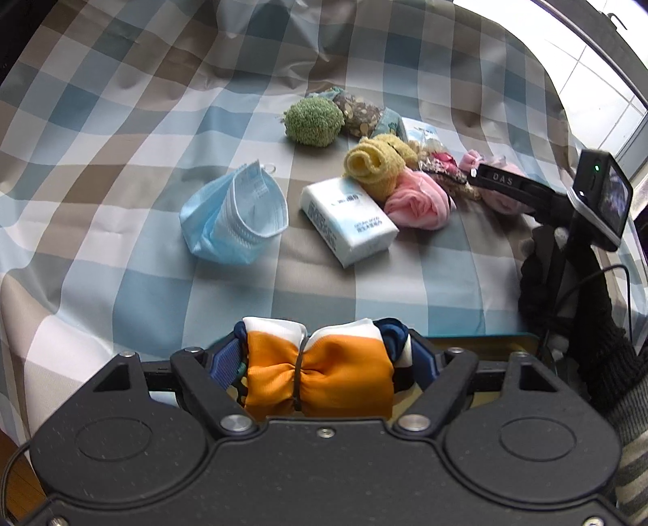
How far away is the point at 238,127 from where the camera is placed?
331mm

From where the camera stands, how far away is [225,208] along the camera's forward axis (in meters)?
0.192

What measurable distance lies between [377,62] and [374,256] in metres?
0.389

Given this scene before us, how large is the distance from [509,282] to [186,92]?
0.503 meters

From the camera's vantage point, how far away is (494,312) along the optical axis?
0.254 m

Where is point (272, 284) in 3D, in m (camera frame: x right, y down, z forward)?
(-0.042, 0.016, 0.227)

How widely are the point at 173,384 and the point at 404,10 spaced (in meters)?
0.598

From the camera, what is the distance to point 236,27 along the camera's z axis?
0.351 m

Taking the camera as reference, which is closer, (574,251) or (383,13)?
(574,251)

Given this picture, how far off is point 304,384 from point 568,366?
0.272 meters

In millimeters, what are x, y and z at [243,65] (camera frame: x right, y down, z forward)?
(-137, -323, 400)

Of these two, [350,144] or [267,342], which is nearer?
[267,342]

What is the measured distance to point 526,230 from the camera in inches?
13.06

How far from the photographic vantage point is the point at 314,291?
0.231 m

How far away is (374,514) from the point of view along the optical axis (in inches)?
1.41

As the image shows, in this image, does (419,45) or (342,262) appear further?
(419,45)

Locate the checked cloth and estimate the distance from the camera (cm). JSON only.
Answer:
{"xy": [122, 134], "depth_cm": 29.9}

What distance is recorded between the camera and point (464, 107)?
44.9 cm
